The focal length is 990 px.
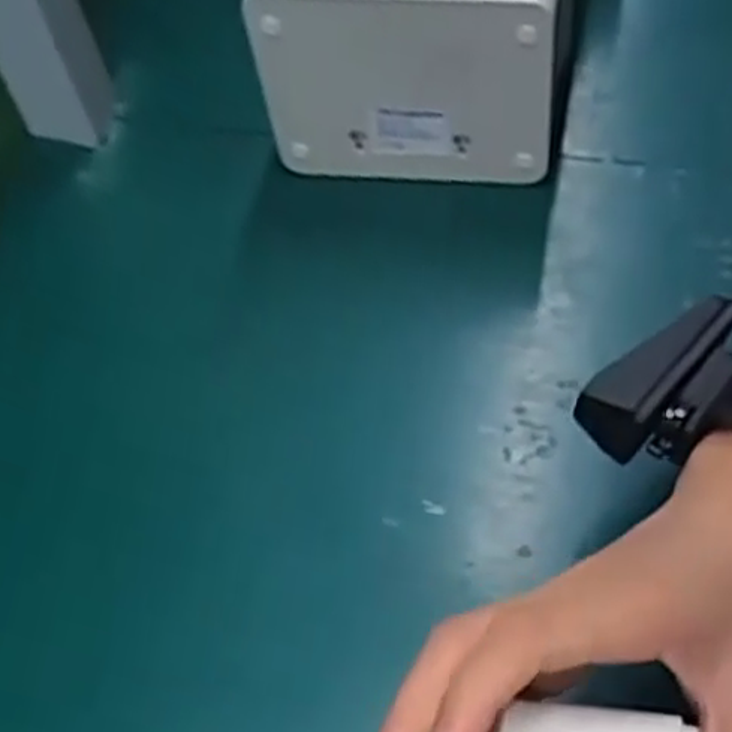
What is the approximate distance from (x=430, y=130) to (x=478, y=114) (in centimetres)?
2.6

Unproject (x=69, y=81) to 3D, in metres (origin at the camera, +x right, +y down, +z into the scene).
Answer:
(-0.147, -0.138, 0.558)

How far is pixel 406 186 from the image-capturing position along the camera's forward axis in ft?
1.800

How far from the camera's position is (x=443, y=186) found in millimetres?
544

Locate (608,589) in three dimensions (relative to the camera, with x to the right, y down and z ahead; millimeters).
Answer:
(67, 61, 261)

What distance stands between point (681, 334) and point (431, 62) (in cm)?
19.2

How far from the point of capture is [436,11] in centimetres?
46.5

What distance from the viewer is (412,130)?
20.47 inches

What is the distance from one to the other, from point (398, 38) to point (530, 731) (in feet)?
1.085

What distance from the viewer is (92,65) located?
57.3 centimetres

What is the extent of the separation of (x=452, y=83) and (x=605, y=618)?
1.021ft

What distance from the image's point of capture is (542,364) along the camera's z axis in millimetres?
457

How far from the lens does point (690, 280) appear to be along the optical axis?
48.3cm

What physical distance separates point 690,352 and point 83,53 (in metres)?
0.364

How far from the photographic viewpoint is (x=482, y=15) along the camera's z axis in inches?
18.18

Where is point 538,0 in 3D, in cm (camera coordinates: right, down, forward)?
(7.6, -15.2, 45.4)

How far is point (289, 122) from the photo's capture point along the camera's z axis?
52.6 centimetres
